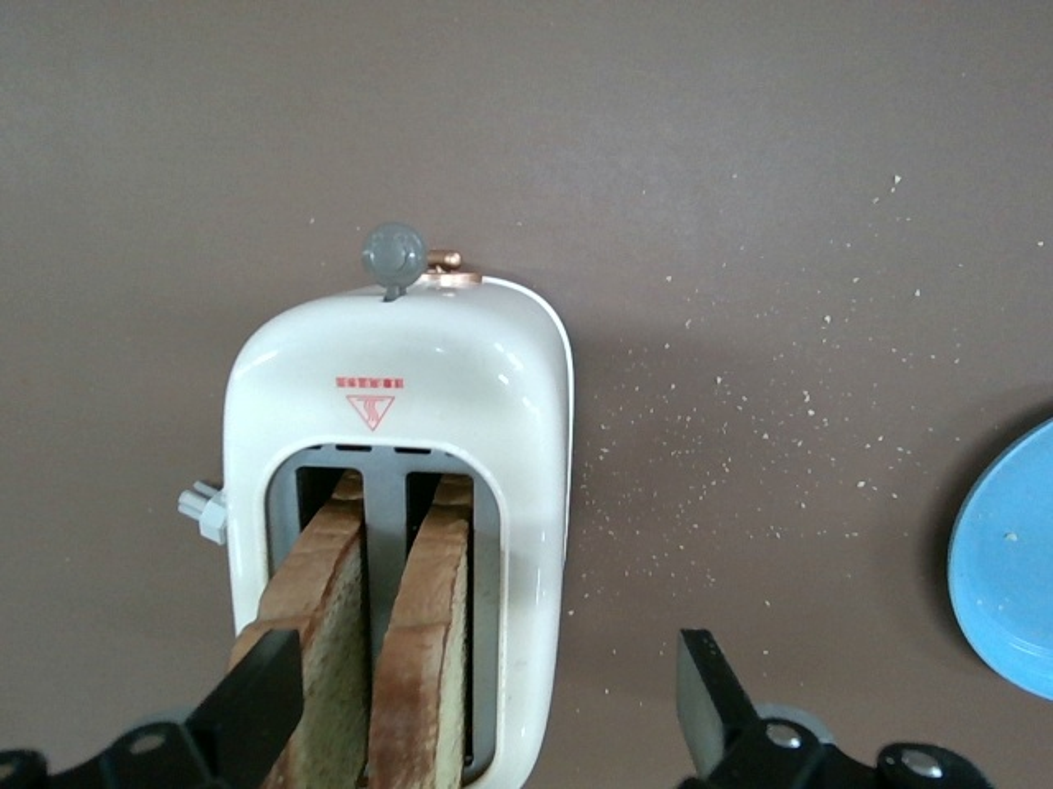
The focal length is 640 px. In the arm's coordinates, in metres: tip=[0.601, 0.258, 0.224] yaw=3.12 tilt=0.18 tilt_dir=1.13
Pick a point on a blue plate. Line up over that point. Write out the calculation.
Blue plate: at (1004, 530)
Spot straight below the gripper: (517, 524)
Offset right in the image ≈ 0.279 m
Offset up in the image ≈ -0.076 m
Image right, in the arm's axes = (cos(yaw), sin(yaw)) = (cos(3.12), sin(3.12)) = (-1.000, 0.022)
Image up, in the arm's axes = (-sin(yaw), cos(yaw)) = (-0.022, -1.000)
Move = offset right × image right + offset up × image up = 0.279 × (-1.000, 0.022) + (-0.076) × (-0.022, -1.000) = (-0.277, 0.082) m
Target = tip + move = (0.601, 0.258) + (-0.277, 0.082) = (0.324, 0.340) m
Distance to move = √((-0.277)² + 0.082²) = 0.289 m
Already lined up (within 0.02 m)? 0.289 ≥ 0.02, so no
